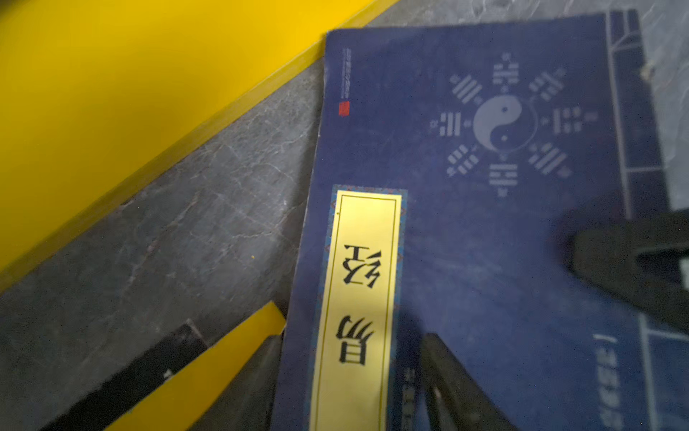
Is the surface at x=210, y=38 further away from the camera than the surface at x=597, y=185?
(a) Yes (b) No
a

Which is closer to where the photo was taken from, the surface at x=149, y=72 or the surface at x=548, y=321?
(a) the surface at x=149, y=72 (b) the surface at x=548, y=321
b

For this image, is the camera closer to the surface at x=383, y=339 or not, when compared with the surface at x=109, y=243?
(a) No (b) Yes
b

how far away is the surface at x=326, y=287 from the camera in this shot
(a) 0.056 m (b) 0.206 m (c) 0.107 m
c

